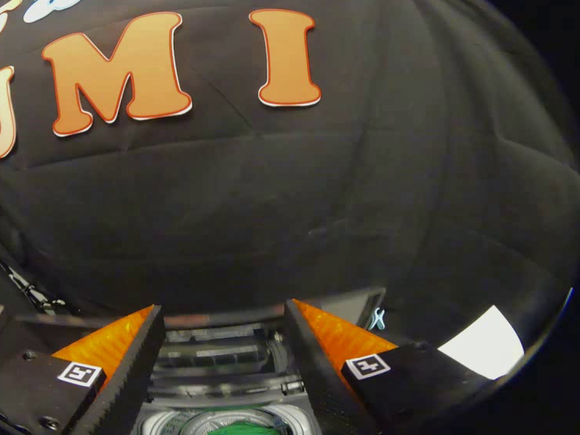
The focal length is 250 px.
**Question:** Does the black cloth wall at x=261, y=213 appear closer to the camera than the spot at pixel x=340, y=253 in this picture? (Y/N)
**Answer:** Y.

